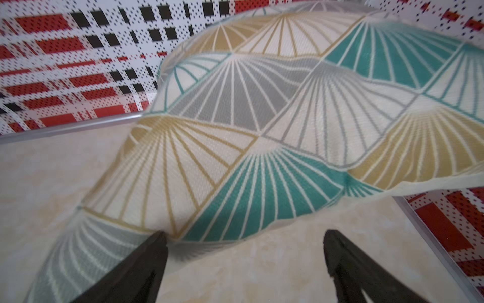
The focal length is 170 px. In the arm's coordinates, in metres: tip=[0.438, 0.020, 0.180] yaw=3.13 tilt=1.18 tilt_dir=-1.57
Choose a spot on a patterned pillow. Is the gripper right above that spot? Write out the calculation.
Patterned pillow: pixel (316, 102)
Spot straight below the gripper: (245, 281)
Offset right in the image ~ 0.041 m
Offset up in the image ~ 0.055 m
Image right, in the arm's axes = (cos(yaw), sin(yaw)) = (cos(3.13), sin(3.13)) = (-1.000, 0.012)
Image up, in the arm's axes = (-sin(yaw), cos(yaw)) = (-0.012, -1.000)
Move = offset right * image right + offset up * image up = 0.041 * (-1.000, 0.012) + 0.055 * (-0.012, -1.000) = (-0.042, -0.055) m
Goal = tip + move = (0.438, 0.020) + (-0.042, -0.055) = (0.396, -0.035) m
Distance to move = sqrt((-0.042)**2 + (-0.055)**2) = 0.069 m
Lined up (within 0.02 m)? 0.069 >= 0.02, so no
